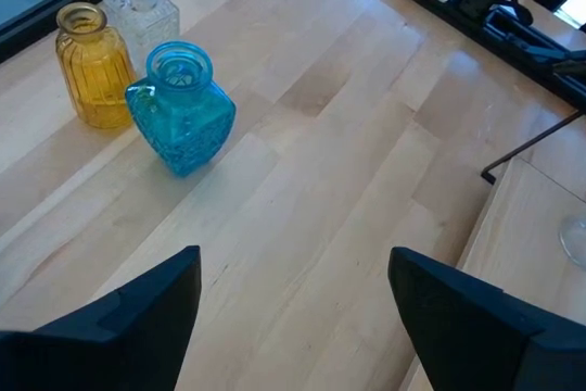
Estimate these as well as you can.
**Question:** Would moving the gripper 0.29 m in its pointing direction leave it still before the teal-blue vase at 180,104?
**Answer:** no

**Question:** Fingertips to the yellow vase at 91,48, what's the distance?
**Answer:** 0.266 m

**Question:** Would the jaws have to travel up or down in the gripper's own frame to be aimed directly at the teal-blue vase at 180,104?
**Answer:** up

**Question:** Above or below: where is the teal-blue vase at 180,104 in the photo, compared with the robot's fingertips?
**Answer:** above

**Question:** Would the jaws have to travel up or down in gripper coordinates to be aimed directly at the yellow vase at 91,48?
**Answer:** up

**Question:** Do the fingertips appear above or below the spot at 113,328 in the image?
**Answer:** above

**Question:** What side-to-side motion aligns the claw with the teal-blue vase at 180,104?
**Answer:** left 0.072 m

